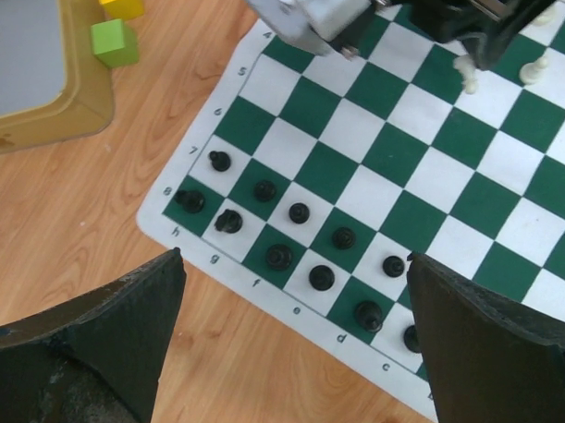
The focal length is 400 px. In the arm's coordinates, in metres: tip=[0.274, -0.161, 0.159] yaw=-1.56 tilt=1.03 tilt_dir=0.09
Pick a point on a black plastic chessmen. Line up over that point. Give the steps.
Black plastic chessmen: pixel (320, 274)
Where the gripper would land: (321, 264)
Error right in the image ≈ 0.000 m
Error up in the image ≈ -0.007 m
Image right, in the arm's axes = (cos(yaw), sin(yaw)) = (cos(-1.56), sin(-1.56)) = (0.011, -1.000)
Image up, in the arm's axes = (-sin(yaw), cos(yaw)) = (1.000, 0.011)
Move = error right × image right + error up × image up = 0.000 × (0.011, -1.000) + (-0.007) × (1.000, 0.011) = (-0.007, 0.000) m
Goal = tip + move = (0.274, -0.161) + (-0.007, 0.000) = (0.267, -0.161) m
Distance to move = √((-0.007)² + 0.000²) = 0.007 m
Already lined up (within 0.02 m)? 0.007 < 0.02, so yes
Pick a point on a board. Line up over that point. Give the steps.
Board: pixel (497, 179)
Where the gripper would land: (321, 264)
Error right in the image ≈ 0.128 m
Error up in the image ≈ 0.063 m
Image right, in the arm's axes = (cos(yaw), sin(yaw)) = (cos(-1.56), sin(-1.56)) = (0.011, -1.000)
Image up, in the arm's axes = (-sin(yaw), cos(yaw)) = (1.000, 0.011)
Move = error right × image right + error up × image up = 0.128 × (0.011, -1.000) + 0.063 × (1.000, 0.011) = (0.064, -0.127) m
Goal = tip + move = (0.274, -0.161) + (0.064, -0.127) = (0.338, -0.288) m
Distance to move = √(0.064² + (-0.127)²) = 0.142 m
Already lined up (within 0.02 m)? 0.142 ≥ 0.02, so no
